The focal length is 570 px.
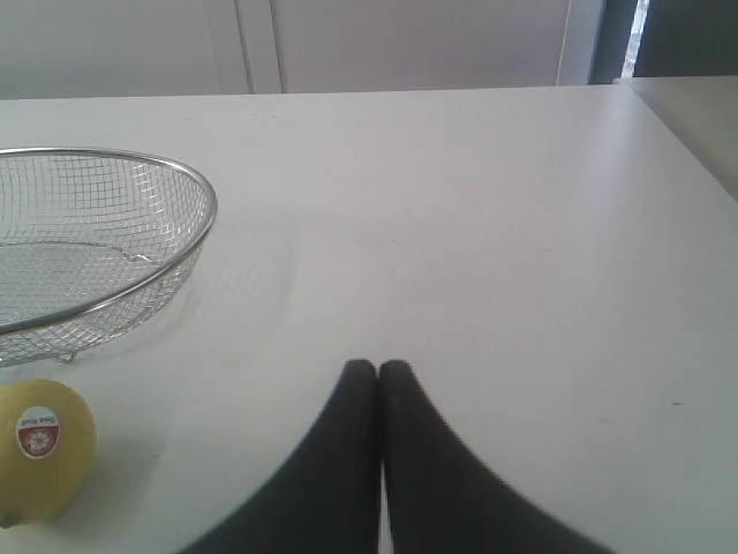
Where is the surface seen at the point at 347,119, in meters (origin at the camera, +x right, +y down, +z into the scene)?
(-0.023, -0.154, 0.659)

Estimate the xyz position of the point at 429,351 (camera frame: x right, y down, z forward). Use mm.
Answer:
(38, 61, 353)

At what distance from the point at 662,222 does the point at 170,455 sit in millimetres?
406

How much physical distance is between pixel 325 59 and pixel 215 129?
54.1 cm

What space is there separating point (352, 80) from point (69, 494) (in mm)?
991

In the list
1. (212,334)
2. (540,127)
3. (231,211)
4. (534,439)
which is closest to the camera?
(534,439)

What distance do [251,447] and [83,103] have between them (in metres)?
0.577

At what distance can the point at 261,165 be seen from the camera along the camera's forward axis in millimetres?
566

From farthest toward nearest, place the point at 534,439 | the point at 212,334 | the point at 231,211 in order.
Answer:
the point at 231,211 → the point at 212,334 → the point at 534,439

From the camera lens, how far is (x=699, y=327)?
369 millimetres

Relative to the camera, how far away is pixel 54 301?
39.1 centimetres

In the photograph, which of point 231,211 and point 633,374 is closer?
point 633,374

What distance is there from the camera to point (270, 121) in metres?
0.656

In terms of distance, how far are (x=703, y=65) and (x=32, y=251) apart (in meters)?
0.992

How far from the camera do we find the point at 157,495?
0.908 feet

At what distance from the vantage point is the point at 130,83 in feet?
3.665

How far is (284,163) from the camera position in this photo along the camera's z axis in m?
0.569

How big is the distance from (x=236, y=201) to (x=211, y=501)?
0.289 meters

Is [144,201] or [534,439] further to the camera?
[144,201]

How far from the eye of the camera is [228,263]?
0.433m

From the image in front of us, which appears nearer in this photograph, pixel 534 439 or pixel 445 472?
pixel 445 472

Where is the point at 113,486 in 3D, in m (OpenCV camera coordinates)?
(-0.124, 0.115, 0.281)

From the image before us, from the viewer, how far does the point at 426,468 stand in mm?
79
